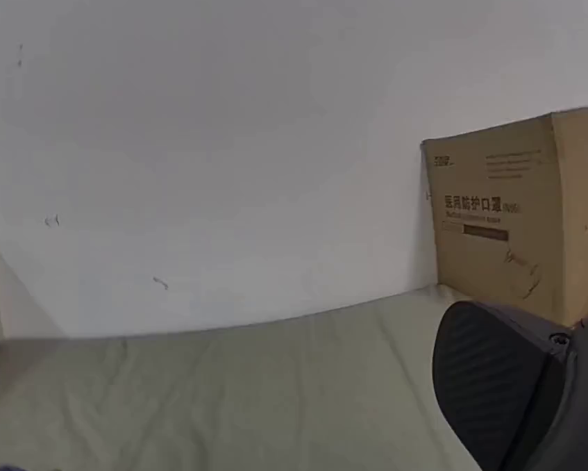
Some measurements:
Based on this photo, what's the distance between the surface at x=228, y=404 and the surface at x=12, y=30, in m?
1.335
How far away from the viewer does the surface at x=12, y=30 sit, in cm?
97.8
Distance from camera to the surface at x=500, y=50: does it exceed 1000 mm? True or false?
true
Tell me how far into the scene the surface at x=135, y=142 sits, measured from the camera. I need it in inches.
44.6
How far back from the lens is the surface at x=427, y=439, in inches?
23.5
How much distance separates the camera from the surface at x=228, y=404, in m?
0.788
